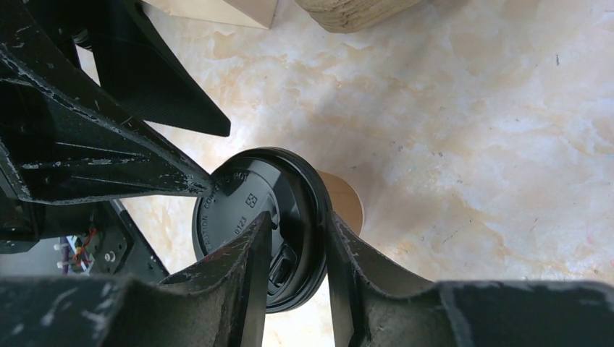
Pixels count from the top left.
How far from the camera would you say pixel (x=399, y=198) is?
Answer:
around 23.1 cm
Which one is closer to the lens, pixel (x=22, y=260) or pixel (x=287, y=242), in this image?
Answer:
pixel (x=287, y=242)
How far away from the viewer does pixel (x=463, y=106) sit?
Answer:
around 21.1 cm
Need the closer of pixel (x=102, y=270) and pixel (x=116, y=56) to the camera.
Answer:
pixel (x=116, y=56)
Tell me how far into the scene pixel (x=163, y=181) sits, measured from the camera.
Answer:
around 15.5 cm
Between pixel (x=399, y=198) and pixel (x=22, y=260), how far is it?
Answer:
around 65.3 cm
Checking: how far is pixel (x=116, y=56) from pixel (x=287, y=242)?
Answer:
around 13.4 cm
